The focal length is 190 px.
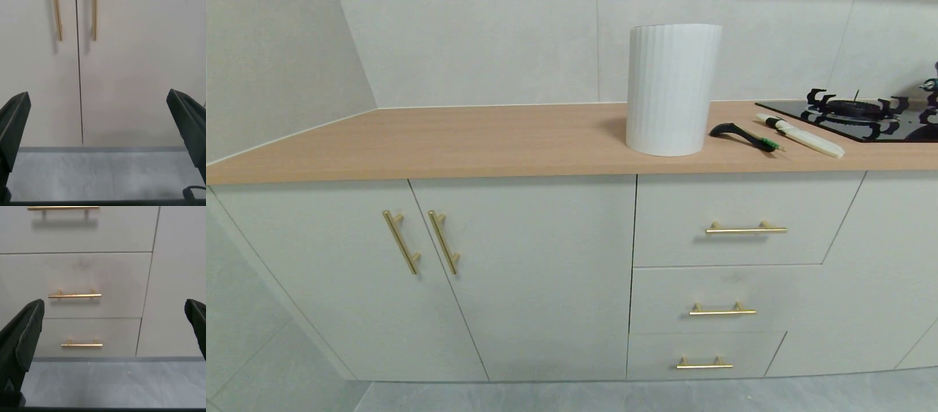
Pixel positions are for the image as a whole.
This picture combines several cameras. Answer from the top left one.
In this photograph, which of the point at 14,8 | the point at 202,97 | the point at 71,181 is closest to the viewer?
the point at 14,8

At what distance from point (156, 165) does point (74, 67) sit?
57.3cm

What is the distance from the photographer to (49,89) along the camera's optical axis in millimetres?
550

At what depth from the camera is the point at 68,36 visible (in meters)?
0.45

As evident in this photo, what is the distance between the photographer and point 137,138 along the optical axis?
728mm

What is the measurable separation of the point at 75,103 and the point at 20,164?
417 mm

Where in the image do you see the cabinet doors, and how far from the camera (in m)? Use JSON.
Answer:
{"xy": [132, 74], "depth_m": 0.539}

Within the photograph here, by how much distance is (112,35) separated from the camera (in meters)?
0.46

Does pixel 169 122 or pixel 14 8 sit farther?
pixel 169 122

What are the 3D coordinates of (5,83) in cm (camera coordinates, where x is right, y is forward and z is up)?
(-28.9, 52.4, 5.8)

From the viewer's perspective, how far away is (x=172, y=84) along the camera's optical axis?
572 mm

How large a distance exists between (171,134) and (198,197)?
265 mm

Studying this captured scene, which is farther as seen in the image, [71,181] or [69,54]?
[71,181]

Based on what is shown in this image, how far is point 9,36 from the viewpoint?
1.440ft

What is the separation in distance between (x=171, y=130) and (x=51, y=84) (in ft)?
1.52

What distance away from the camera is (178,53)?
1.659ft

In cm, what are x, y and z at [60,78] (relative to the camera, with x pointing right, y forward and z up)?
(-12.3, 52.9, 7.0)

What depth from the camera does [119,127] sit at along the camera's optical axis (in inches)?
26.89
